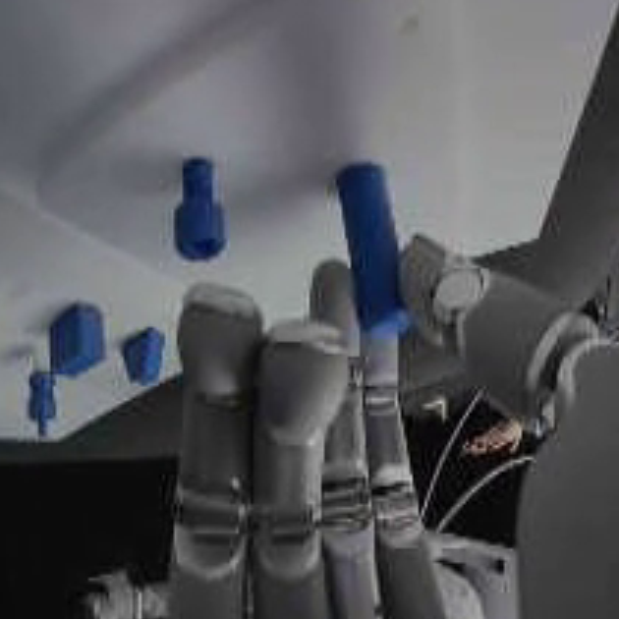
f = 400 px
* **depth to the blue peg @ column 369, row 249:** 4 in.
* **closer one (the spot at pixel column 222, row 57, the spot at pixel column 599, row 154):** The spot at pixel column 222, row 57.
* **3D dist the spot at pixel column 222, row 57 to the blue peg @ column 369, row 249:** 2 in.
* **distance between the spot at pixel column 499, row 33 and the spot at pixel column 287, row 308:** 6 in.
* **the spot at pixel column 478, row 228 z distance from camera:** 7 in.
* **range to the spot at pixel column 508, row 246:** 8 in.
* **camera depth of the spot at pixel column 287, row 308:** 9 in.
